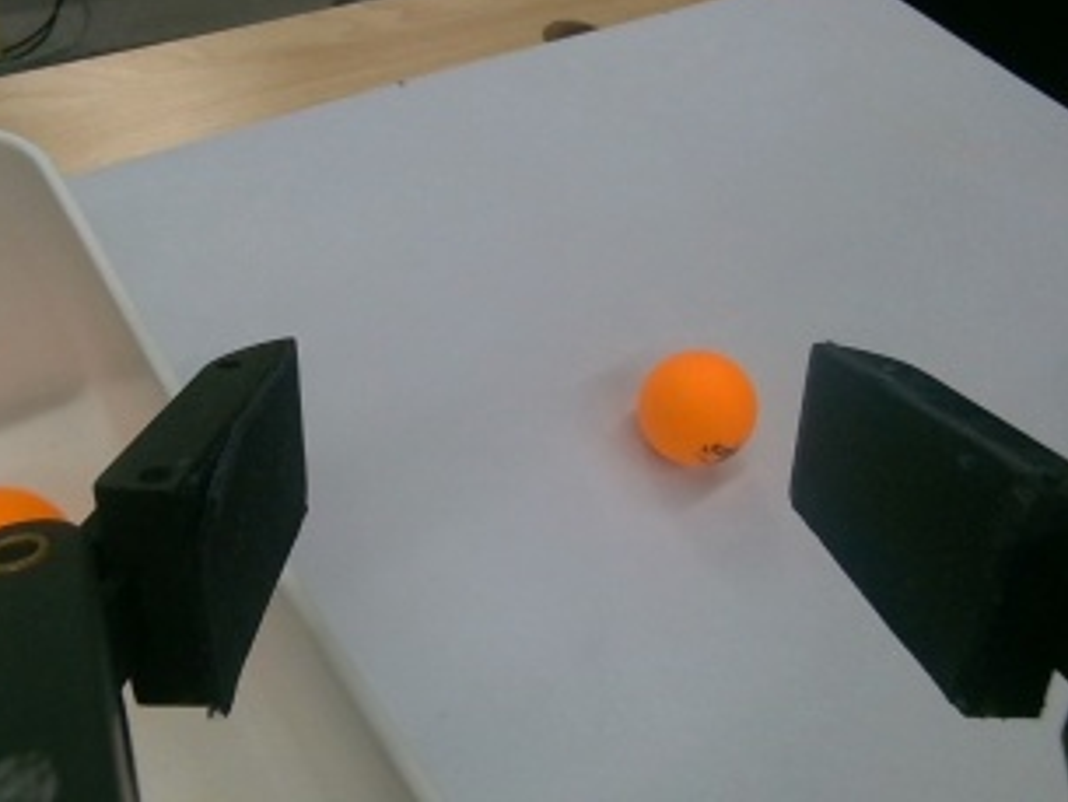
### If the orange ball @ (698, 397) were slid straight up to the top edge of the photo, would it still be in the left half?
no

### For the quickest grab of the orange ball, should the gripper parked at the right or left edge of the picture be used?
right

